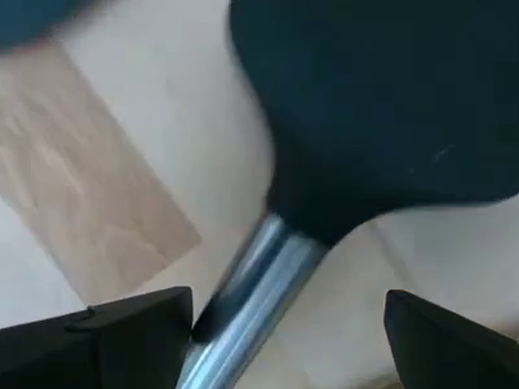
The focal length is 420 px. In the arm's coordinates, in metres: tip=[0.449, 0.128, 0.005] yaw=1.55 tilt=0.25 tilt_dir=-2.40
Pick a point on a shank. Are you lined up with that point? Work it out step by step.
Shank: at (243, 310)
Spot straight below the gripper: (291, 306)
Gap right in the image ≈ -0.011 m
Gap up in the image ≈ 0.001 m
Image right, in the arm's axes = (cos(yaw), sin(yaw)) = (cos(1.55), sin(1.55)) = (0.021, 1.000)
Image up, in the arm's axes = (-sin(yaw), cos(yaw)) = (-1.000, 0.021)
Move = gap right * image right + gap up * image up = -0.011 * (0.021, 1.000) + 0.001 * (-1.000, 0.021) = (-0.001, -0.011) m
Goal = tip + move = (0.449, 0.128) + (-0.001, -0.011) = (0.448, 0.117) m
Distance to move = sqrt((-0.001)^2 + (-0.011)^2) = 0.011 m
Lined up (within 0.02 m)? 0.011 < 0.02, so yes
